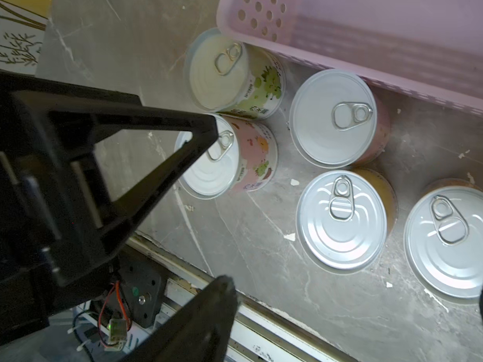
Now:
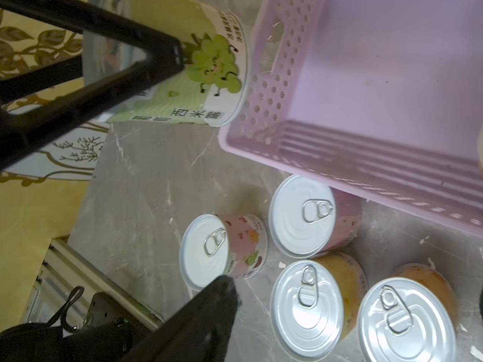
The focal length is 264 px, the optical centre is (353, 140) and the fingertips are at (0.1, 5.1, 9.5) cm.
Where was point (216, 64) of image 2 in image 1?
out of view
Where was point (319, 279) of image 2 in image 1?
[355, 191]
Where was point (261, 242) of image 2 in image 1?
[271, 153]
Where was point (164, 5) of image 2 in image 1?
out of view
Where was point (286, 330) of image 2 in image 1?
[315, 243]
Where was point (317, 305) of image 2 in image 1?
[354, 218]
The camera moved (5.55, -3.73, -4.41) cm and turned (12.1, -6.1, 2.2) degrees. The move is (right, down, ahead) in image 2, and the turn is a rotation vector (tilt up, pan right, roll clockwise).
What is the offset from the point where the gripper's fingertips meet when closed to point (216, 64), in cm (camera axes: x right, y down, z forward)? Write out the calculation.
In image 1: out of view, so can't triangulate
Depth ≈ 15.2 cm
Right of the camera ≈ -7.9 cm
Down from the camera ≈ -4.1 cm
From the fingertips = (right, down, depth) − fingertips = (-7.9, -4.1, 15.2) − (0.1, 5.1, 9.5) = (-8.0, -9.2, 5.7) cm
Between the fingers? no
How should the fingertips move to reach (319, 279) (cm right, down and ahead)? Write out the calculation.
In image 1: (355, 191)
Lens distortion: small
Without the rotation = (355, 191) rotated by (-12.1, 6.1, -2.2) degrees = (388, 252)
Disparity in x = 388 − 319 = 69 px
Pixels from centre = 388 − 353 = 35 px
Depth = (focal length × move right − pixels from centre × move ahead) / disparity = (264 × 5.55 − 35 × (-4.41)) / 69 = (1465.2 − (-154.35)) / 69 = 1619.55 / 69 = 23.5 cm
Right of the camera ≈ -3.0 cm
Down from the camera ≈ 11.6 cm
From the fingertips = (right, down, depth) − fingertips = (-3.0, 11.6, 23.5) − (0.1, 5.1, 9.5) = (-3.1, 6.5, 14.0) cm
Between the fingers? no
